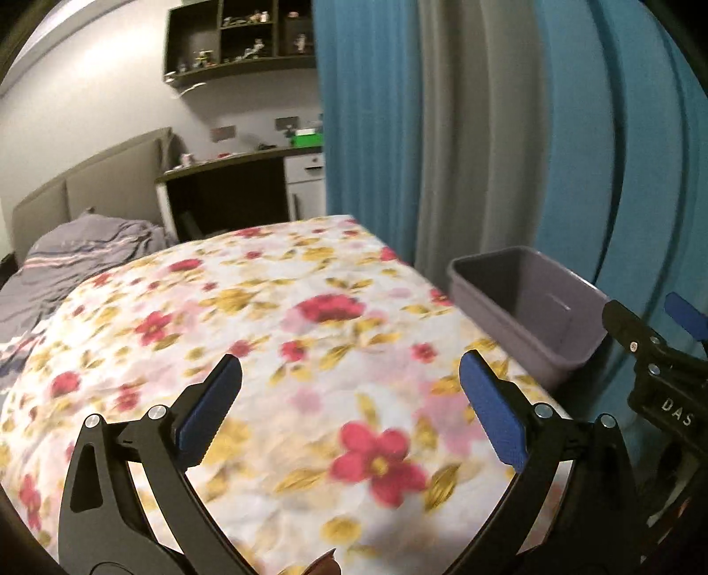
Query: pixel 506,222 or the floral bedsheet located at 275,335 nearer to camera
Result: The floral bedsheet located at 275,335
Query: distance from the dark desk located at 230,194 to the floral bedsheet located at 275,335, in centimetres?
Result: 143.4cm
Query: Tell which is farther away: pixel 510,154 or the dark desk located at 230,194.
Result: The dark desk located at 230,194
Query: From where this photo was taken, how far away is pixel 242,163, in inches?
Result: 52.5in
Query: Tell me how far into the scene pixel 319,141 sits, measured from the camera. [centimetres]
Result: 154.6cm
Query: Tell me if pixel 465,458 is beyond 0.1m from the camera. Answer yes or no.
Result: Yes
